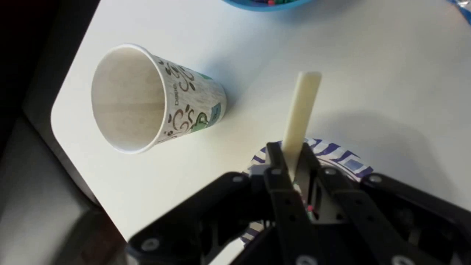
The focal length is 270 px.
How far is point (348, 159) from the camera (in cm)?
22.1
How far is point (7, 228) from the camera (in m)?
1.103
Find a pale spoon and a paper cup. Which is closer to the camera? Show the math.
Pale spoon: pixel (303, 106), depth ≈ 14.5 cm
Paper cup: pixel (194, 99), depth ≈ 24.0 cm
Depths: 14.5 < 24.0
Answer: pale spoon
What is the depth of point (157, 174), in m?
0.368
